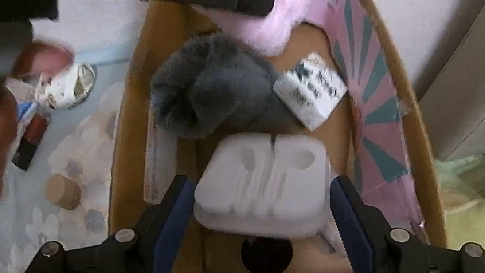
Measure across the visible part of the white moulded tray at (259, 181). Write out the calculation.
True size ≈ 5.6 cm
Edges: (198, 184), (329, 187)
Apparent size = √((329 - 198)² + (187 - 184)²) = 131 px
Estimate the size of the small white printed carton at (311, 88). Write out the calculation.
True size ≈ 4.4 cm
Edges: (293, 67), (331, 113)
Apparent size = √((331 - 293)² + (113 - 67)²) = 60 px
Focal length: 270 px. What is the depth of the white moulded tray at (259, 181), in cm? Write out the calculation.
Distance from the camera = focal length · true size / apparent size = 270 · 5.6 / 131 = 11.5 cm
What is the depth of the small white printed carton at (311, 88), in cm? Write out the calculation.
Distance from the camera = focal length · true size / apparent size = 270 · 4.4 / 60 = 19.8 cm
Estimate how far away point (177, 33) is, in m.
0.226
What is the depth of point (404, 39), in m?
0.326
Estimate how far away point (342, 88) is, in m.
0.220
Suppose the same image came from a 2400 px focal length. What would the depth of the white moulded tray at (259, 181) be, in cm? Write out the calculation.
Distance from the camera = focal length · true size / apparent size = 2400 · 5.6 / 131 = 102.6 cm
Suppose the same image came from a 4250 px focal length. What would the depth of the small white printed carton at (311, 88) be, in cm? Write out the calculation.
Distance from the camera = focal length · true size / apparent size = 4250 · 4.4 / 60 = 311.7 cm
